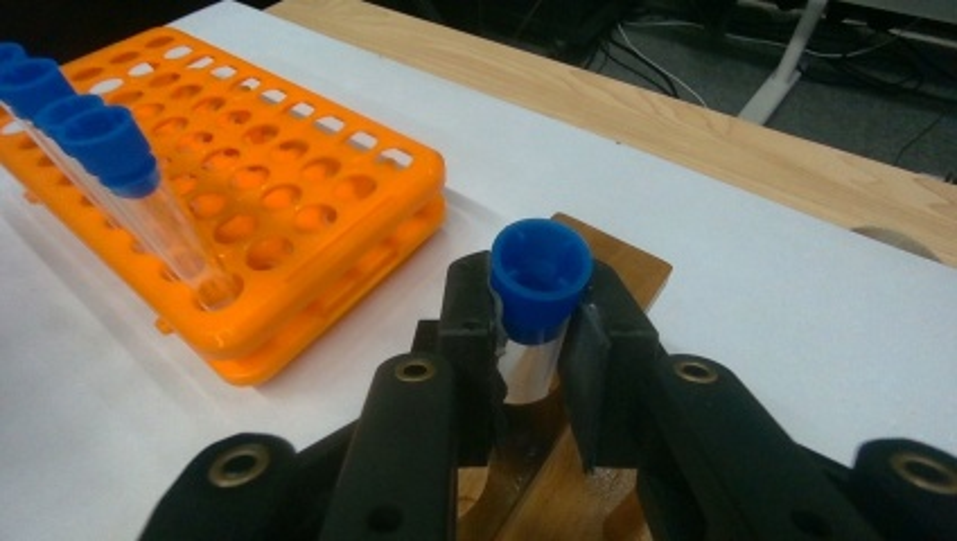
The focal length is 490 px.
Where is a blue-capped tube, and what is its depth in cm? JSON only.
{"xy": [100, 138], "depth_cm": 11.4}
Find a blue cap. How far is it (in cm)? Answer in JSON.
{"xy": [540, 251], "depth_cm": 7.9}
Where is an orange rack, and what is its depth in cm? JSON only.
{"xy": [308, 188], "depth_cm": 20.6}
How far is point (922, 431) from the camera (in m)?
0.179
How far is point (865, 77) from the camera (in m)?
1.433
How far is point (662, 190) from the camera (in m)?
0.267
